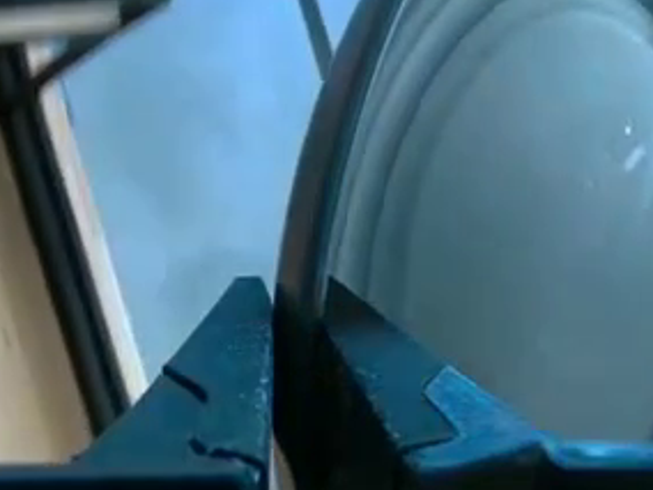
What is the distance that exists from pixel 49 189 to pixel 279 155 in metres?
1.427

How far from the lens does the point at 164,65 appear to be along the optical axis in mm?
1581

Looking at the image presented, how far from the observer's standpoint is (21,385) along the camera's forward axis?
15.38 inches

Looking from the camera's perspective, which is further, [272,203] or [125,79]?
[272,203]

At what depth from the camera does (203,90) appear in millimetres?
1659

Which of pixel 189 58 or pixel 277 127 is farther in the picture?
pixel 277 127

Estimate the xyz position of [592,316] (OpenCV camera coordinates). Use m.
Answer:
(0.054, 0.014, 0.165)

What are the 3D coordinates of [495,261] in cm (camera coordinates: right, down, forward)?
(3.1, 0.3, 14.6)

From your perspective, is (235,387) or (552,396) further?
(552,396)

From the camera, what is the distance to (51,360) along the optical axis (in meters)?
0.405

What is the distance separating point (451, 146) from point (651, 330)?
0.074 metres

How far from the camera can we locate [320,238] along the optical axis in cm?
9.5

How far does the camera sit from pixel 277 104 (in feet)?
5.992

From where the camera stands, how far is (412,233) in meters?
0.133

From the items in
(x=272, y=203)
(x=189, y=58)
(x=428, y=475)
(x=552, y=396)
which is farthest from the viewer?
(x=272, y=203)

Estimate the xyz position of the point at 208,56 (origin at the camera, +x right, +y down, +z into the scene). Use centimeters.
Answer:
(-27.6, -43.6, 167.8)

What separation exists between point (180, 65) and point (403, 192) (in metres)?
1.573

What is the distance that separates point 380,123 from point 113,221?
4.558 feet

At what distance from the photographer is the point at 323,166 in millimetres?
97

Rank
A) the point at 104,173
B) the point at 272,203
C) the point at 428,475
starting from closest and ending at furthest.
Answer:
the point at 428,475 < the point at 104,173 < the point at 272,203

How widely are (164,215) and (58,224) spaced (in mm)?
1155

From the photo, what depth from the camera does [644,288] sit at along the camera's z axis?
0.176 meters

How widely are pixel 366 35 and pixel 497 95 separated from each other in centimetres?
4.9
